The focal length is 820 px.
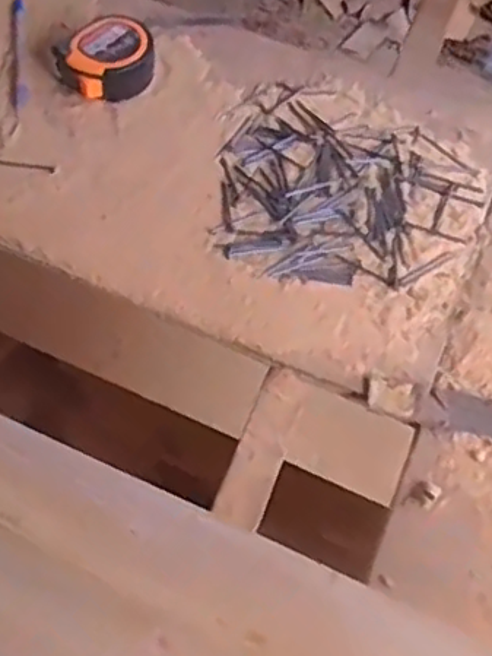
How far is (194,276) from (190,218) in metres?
0.049

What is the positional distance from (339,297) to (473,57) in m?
1.478

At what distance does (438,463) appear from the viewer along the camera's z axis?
0.533 metres

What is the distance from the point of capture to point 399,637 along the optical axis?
36.9 cm

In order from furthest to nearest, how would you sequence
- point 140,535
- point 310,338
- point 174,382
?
1. point 174,382
2. point 310,338
3. point 140,535

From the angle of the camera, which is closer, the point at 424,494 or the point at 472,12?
the point at 424,494

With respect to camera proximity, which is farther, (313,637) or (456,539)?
(456,539)

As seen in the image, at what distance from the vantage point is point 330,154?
659 mm

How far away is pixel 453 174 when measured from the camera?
2.161ft

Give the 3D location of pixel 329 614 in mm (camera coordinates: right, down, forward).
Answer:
(33, 118, 365)

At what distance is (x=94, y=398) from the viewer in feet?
2.954

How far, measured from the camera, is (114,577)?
348 millimetres

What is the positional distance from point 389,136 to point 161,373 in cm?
84.6

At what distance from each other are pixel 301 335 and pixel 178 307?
0.087 m

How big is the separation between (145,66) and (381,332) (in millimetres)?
289

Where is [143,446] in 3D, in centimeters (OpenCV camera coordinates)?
(-11.4, 12.9, 91.8)

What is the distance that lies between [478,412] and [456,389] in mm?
20

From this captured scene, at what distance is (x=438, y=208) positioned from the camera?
64.0 cm

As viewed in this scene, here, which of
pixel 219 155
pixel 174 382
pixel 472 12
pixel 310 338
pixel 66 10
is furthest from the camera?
pixel 472 12

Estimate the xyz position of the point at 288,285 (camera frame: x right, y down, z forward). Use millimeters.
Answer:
(29, -31, 592)

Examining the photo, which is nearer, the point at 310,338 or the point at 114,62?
the point at 310,338

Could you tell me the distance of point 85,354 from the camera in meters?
1.431

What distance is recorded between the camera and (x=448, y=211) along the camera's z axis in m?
0.639
